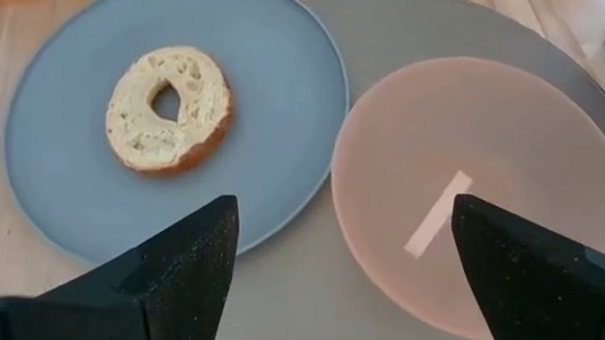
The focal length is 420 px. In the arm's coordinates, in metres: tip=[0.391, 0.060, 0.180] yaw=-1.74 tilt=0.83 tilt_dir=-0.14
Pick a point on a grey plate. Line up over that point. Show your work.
Grey plate: at (99, 207)
Going straight down, the gripper lands at: (337, 297)
Error right in the image ≈ -0.171 m
Error up in the image ≈ 0.060 m
Image right, in the arm's axes = (cos(yaw), sin(yaw)) = (cos(-1.74), sin(-1.74)) = (-0.168, -0.986)
Image up, in the arm's axes = (-sin(yaw), cos(yaw)) = (0.986, -0.168)
Move = error right × image right + error up × image up = -0.171 × (-0.168, -0.986) + 0.060 × (0.986, -0.168) = (0.088, 0.159) m
Goal = tip + move = (0.391, 0.060) + (0.088, 0.159) = (0.479, 0.219) m
Length of the move = √(0.088² + 0.159²) = 0.182 m
Lined up before moving (within 0.02 m)? 0.182 ≥ 0.02, so no
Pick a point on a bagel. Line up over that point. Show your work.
Bagel: at (162, 146)
Going straight down, the gripper lands at: (337, 297)
Error right in the image ≈ -0.126 m
Error up in the image ≈ 0.099 m
Image right, in the arm's axes = (cos(yaw), sin(yaw)) = (cos(-1.74), sin(-1.74)) = (-0.168, -0.986)
Image up, in the arm's axes = (-sin(yaw), cos(yaw)) = (0.986, -0.168)
Move = error right × image right + error up × image up = -0.126 × (-0.168, -0.986) + 0.099 × (0.986, -0.168) = (0.119, 0.108) m
Goal = tip + move = (0.391, 0.060) + (0.119, 0.108) = (0.510, 0.168) m
Length of the move = √(0.119² + 0.108²) = 0.161 m
Lined up before moving (within 0.02 m)? 0.161 ≥ 0.02, so no
